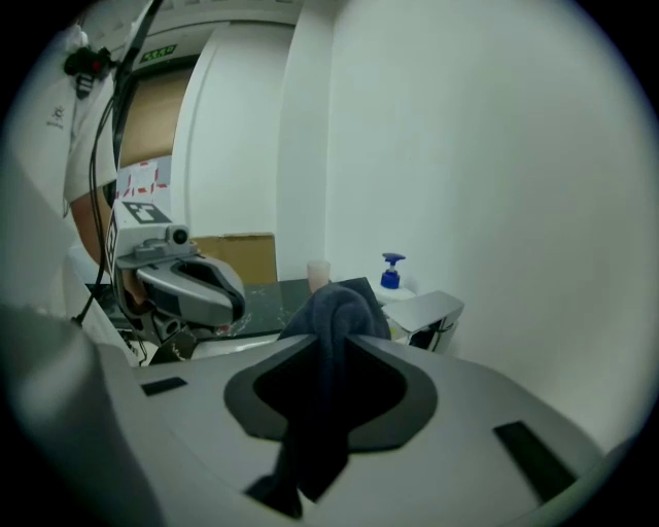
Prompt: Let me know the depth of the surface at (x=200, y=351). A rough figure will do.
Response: 251 millimetres

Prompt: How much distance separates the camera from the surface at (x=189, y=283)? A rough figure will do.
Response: 97 millimetres

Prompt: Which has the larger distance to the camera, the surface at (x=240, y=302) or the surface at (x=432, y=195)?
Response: the surface at (x=432, y=195)

